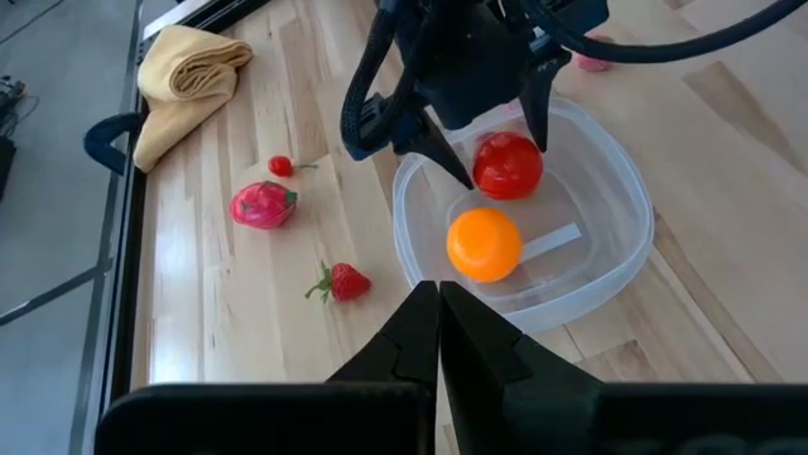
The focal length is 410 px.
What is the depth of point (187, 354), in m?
0.395
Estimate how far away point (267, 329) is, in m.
0.371
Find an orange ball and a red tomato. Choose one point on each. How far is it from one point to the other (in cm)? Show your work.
Orange ball: pixel (484, 243), depth ≈ 28.2 cm
Red tomato: pixel (508, 164), depth ≈ 30.2 cm
Offset in the image plane ≈ 6.1 cm
Depth offset = 30.2 - 28.2 = 2.0 cm
Distance = √(offset in the image plane² + depth offset²) = √(6.1² + 2.0²) = 6.4 cm
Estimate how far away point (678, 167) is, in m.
0.295
